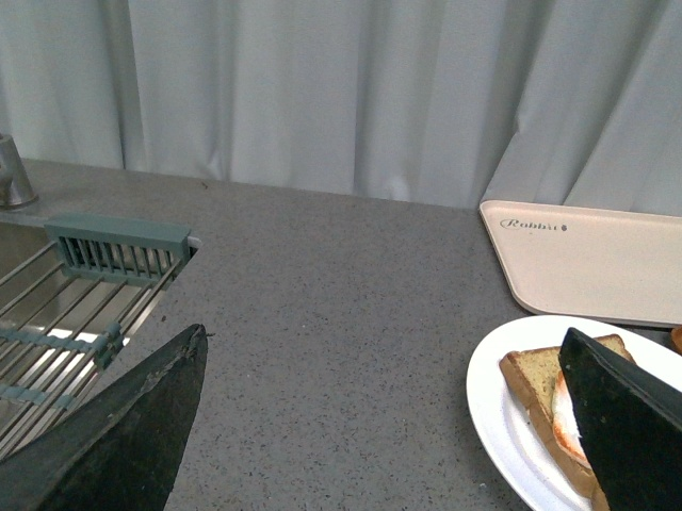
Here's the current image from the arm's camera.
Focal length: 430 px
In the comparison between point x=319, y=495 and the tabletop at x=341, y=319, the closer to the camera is point x=319, y=495.
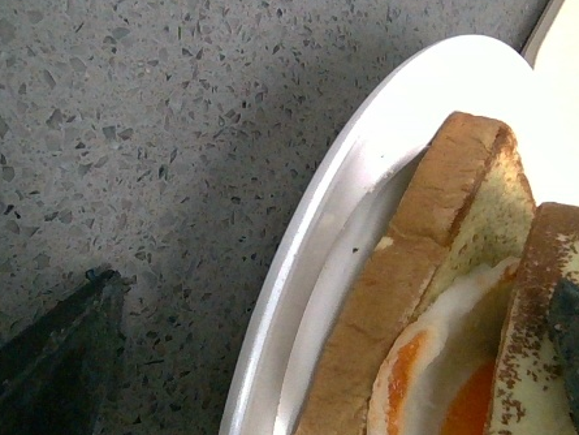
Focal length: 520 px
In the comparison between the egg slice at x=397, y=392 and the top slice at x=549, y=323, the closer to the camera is the top slice.
